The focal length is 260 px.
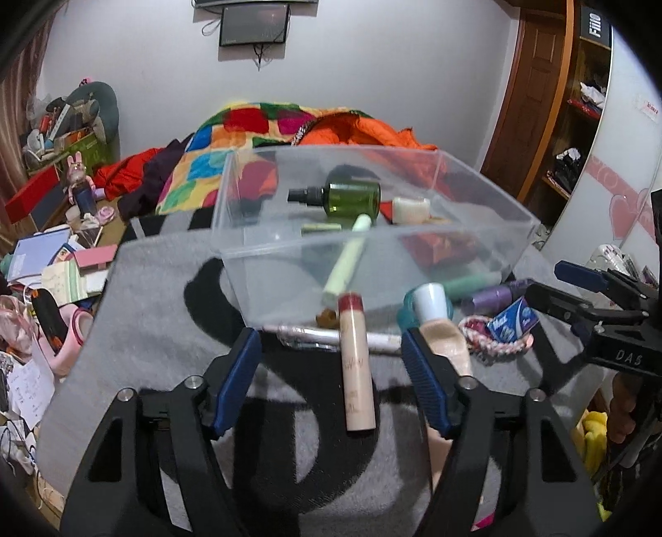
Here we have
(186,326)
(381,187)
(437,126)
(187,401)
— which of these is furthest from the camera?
(437,126)

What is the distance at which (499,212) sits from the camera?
0.215 metres

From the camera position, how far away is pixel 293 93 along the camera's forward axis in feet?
4.531

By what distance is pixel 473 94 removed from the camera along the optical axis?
156.6 centimetres

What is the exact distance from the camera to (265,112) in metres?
0.739

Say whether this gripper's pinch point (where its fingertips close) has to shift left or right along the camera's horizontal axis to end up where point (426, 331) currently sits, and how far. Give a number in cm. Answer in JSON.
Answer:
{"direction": "right", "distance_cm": 5.6}

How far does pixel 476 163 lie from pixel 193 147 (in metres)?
2.518

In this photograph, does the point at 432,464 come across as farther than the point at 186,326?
No

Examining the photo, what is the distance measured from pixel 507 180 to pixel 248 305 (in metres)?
2.423

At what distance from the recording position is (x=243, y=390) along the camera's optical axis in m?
0.086

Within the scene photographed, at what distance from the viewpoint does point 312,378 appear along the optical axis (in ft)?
0.455

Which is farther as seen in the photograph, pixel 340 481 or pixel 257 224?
pixel 257 224

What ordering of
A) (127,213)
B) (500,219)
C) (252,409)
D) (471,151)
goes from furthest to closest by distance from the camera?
(471,151) → (127,213) → (500,219) → (252,409)

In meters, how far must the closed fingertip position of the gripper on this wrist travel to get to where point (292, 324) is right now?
0.045

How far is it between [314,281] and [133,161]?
117.7 cm

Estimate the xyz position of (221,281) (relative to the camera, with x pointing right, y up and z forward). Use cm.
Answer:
(-8.8, -1.2, 18.9)

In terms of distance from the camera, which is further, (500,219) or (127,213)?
(127,213)

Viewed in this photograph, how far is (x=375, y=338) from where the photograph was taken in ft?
0.504

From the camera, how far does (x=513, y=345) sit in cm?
14.5

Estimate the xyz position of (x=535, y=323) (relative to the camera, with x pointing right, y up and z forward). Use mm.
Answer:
(167, -47, 155)

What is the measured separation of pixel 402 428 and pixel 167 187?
0.699m

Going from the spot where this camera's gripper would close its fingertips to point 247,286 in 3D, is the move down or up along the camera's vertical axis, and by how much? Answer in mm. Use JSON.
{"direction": "up", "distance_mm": 24}

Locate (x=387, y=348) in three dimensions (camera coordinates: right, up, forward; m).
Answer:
(0.035, -0.051, 0.152)

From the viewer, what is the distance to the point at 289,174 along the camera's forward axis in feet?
0.816

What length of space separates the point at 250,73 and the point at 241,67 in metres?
0.080

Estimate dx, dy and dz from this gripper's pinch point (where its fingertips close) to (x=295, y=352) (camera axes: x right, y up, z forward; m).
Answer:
(-0.022, -0.018, 0.020)

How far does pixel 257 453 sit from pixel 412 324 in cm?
12.4
